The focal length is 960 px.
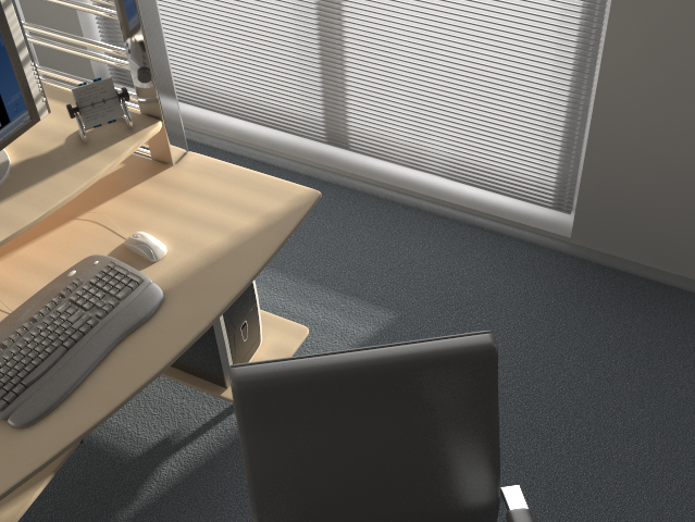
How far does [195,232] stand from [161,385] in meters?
0.77

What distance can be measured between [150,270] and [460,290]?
4.06 feet

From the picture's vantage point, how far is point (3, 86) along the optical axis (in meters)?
2.28

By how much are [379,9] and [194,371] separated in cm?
130

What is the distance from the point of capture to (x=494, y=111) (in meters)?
3.18

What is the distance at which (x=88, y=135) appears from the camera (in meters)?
2.46

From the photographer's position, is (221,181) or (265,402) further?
(221,181)

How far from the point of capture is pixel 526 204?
11.3ft

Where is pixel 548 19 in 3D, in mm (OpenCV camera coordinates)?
(600, -722, 2860)

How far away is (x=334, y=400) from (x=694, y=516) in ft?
4.54

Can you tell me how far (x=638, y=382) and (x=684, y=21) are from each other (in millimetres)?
1079

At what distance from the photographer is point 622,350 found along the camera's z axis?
9.94 feet

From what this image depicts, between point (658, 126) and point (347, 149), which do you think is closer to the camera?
point (658, 126)

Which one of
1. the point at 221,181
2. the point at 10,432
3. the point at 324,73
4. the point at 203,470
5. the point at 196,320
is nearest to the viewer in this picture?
the point at 10,432

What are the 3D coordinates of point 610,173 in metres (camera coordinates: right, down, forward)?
(0.83, -0.28, 3.05)

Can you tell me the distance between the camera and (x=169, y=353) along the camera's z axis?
2.16 m

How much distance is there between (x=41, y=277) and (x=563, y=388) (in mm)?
1560

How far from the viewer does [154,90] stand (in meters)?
2.44

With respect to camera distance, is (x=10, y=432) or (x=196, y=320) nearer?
(x=10, y=432)

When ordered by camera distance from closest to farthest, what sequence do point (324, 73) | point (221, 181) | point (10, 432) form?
point (10, 432) → point (221, 181) → point (324, 73)

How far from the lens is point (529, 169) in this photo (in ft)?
10.7

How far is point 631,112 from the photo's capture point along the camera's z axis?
286 cm

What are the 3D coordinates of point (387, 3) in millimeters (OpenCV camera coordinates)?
(129, -825, 3075)
